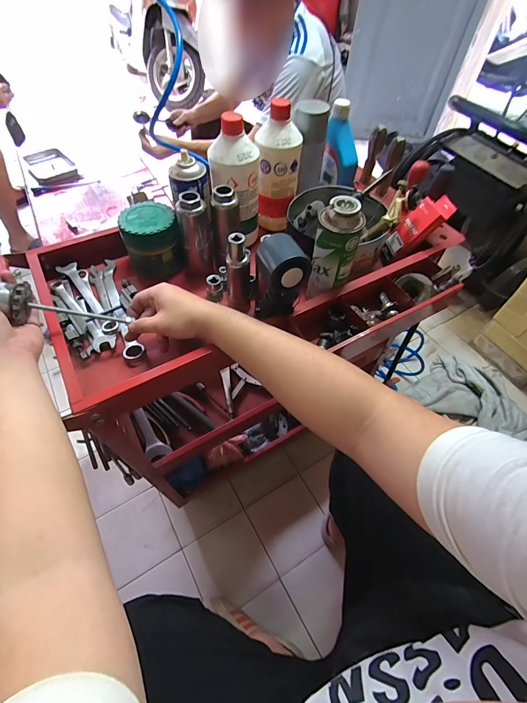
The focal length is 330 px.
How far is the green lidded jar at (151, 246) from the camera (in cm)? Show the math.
Endpoints: (142, 202), (161, 281)
Actual size ~ 14.9 cm
Size in the image = sqrt((161 - 142)**2 + (281 - 202)**2) = 81 px
Distance from the camera = focal length * actual size / size in the image = 330 * 14.9 / 81 = 60.7 cm
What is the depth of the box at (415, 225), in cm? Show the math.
Endpoints: (383, 262), (451, 201)
Actual size ~ 17.2 cm
Size in the image = sqrt((451 - 383)**2 + (262 - 201)**2) = 91 px
Distance from the camera = focal length * actual size / size in the image = 330 * 17.2 / 91 = 62.4 cm
